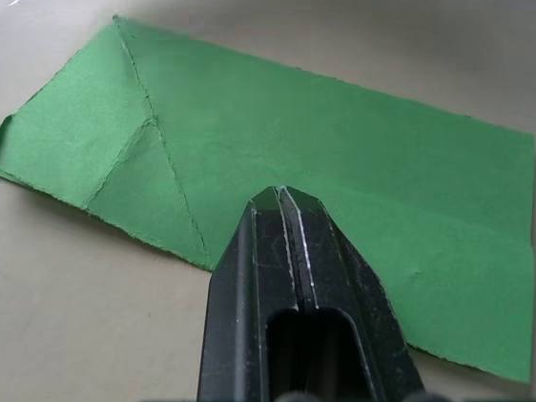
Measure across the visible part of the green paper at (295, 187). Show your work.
Physical size ≈ 14.6 cm
Edges: (26, 105), (532, 260)
Size in pixels = √((532 − 26)² + (260 − 105)²) = 529 px
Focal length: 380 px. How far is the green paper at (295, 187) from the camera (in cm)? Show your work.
Depth = focal length × physical size ÷ size in pixels = 380 × 14.6 ÷ 529 = 10.5 cm
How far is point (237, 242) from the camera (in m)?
0.076
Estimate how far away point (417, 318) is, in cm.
8.7
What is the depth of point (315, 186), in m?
0.107
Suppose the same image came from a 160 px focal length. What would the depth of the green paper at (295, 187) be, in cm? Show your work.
Depth = focal length × physical size ÷ size in pixels = 160 × 14.6 ÷ 529 = 4.4 cm
